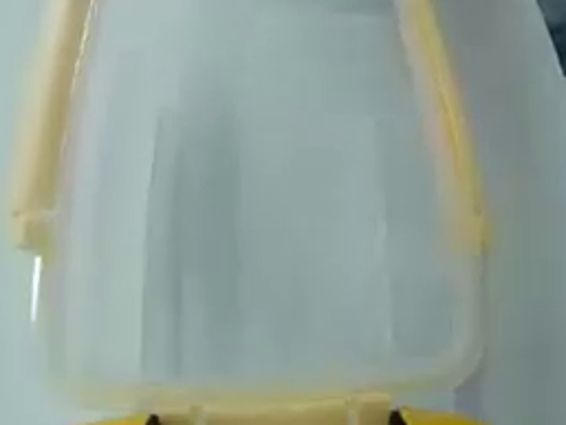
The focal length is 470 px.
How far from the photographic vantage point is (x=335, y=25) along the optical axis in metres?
0.27

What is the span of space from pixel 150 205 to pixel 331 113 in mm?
112

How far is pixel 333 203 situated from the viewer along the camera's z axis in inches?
9.62

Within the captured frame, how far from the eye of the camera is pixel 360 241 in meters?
0.24

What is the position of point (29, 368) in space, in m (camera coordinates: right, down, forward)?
(-0.133, 0.084, 0.211)

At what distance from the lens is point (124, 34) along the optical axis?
24.9cm

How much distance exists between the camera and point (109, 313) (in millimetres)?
223

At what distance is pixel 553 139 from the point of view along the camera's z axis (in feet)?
0.85

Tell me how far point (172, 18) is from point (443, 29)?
0.573 feet

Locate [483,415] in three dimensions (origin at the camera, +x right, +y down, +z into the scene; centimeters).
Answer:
(10.4, 10.5, 20.9)

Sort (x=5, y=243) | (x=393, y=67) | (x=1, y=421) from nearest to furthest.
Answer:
1. (x=1, y=421)
2. (x=5, y=243)
3. (x=393, y=67)

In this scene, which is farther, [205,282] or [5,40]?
[5,40]

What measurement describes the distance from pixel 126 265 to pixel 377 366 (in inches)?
5.35

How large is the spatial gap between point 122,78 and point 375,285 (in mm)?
180

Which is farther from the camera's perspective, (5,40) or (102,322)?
(5,40)

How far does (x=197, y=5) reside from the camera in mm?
255

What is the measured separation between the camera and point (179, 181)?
24.1 cm

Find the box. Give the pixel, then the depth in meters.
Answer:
(252,148), 0.249 meters
